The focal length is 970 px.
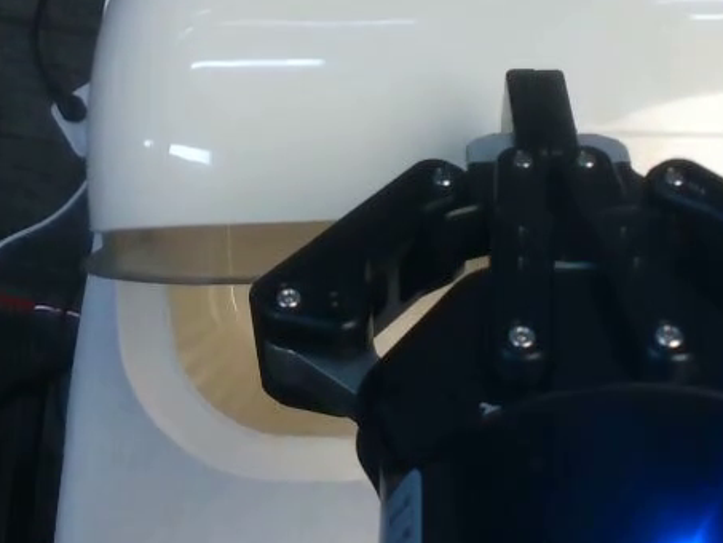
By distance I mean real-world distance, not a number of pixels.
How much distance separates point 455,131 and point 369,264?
0.504 ft

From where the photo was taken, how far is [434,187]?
18.4 centimetres

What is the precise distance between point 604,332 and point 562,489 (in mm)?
36

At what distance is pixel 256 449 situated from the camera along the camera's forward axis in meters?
0.432

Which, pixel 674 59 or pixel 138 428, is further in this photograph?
pixel 138 428

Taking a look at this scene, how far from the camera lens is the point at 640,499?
0.111m

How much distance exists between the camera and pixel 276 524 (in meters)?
0.584

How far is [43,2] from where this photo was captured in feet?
4.647

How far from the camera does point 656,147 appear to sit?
31.4 centimetres

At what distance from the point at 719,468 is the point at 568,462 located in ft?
0.057

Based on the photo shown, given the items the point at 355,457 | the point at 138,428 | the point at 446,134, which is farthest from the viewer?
the point at 138,428

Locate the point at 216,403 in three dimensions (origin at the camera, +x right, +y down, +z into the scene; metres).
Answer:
(-0.065, 0.059, 0.438)

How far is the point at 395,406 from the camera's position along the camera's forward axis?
0.457 feet

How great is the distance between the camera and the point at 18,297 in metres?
1.455

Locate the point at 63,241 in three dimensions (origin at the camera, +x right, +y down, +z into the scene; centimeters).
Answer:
(-43.5, -4.3, 143.7)

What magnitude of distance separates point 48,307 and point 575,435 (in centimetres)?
141.5

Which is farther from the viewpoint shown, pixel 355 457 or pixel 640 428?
pixel 355 457

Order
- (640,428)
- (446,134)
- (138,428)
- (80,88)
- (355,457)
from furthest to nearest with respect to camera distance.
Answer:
1. (80,88)
2. (138,428)
3. (355,457)
4. (446,134)
5. (640,428)

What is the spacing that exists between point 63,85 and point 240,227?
1209 millimetres

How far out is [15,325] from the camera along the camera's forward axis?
4.784 feet

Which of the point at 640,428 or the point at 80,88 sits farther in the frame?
the point at 80,88

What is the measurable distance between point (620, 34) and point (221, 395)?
0.238m

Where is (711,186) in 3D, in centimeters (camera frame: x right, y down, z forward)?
(6.5, -1.6, 17.8)
